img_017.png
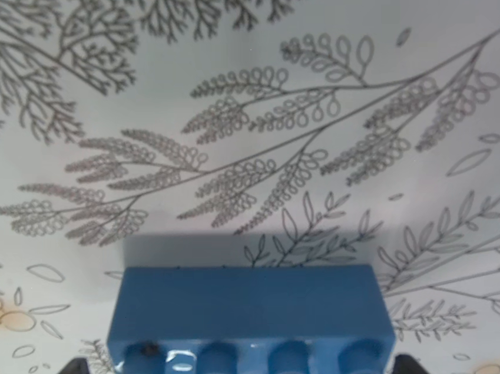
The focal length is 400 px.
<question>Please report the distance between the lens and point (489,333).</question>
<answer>4.9 in</answer>
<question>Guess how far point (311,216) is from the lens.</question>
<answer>3.7 in</answer>
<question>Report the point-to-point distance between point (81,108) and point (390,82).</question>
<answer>2.3 in</answer>
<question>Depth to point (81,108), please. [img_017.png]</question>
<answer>2.9 in</answer>
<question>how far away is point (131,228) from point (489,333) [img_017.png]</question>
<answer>4.3 in</answer>
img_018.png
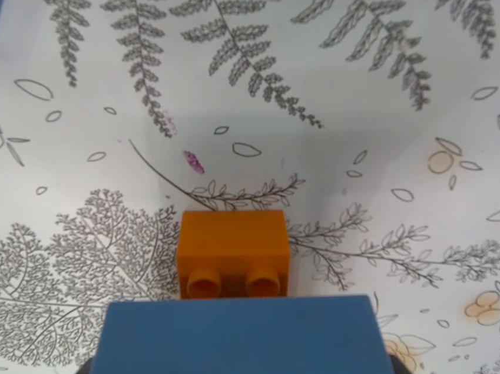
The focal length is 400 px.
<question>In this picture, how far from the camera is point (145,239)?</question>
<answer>5.1 in</answer>
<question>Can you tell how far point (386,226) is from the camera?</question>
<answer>5.2 in</answer>
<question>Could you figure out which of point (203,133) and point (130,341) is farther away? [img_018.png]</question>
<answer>point (203,133)</answer>
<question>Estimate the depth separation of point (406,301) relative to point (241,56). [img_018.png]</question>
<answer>1.9 in</answer>
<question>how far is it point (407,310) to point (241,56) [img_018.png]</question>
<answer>4.3 in</answer>
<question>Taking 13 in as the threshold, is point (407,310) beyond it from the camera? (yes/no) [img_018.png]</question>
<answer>no</answer>
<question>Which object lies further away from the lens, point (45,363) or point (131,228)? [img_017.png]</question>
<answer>point (45,363)</answer>
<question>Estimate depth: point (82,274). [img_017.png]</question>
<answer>4.0 in</answer>
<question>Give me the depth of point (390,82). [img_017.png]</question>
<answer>2.9 in</answer>
